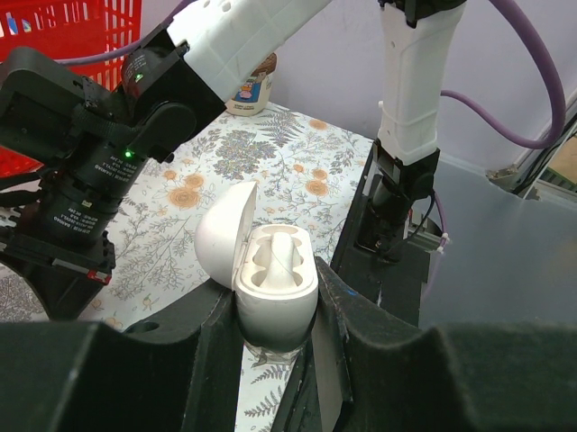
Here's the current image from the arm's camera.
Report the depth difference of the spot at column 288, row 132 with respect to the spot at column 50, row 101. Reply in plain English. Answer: The additional distance from the camera to the spot at column 288, row 132, beyond the spot at column 50, row 101, is 18.7in.
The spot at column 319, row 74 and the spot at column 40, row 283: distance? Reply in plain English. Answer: The distance separating the spot at column 319, row 74 and the spot at column 40, row 283 is roughly 25.8in.
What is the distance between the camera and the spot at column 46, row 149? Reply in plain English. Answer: The spot at column 46, row 149 has a depth from the camera of 10.0in.
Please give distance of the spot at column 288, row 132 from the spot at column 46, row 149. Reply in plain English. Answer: The real-world distance between the spot at column 288, row 132 and the spot at column 46, row 149 is approximately 20.2in.
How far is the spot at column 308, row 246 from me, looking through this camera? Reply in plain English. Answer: The distance between the lens and the spot at column 308, row 246 is 4.6in.
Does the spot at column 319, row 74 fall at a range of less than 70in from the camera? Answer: Yes
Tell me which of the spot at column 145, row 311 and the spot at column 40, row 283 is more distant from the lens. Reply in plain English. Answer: From the camera's viewpoint, the farther of the spot at column 145, row 311 and the spot at column 40, row 283 is the spot at column 145, row 311.
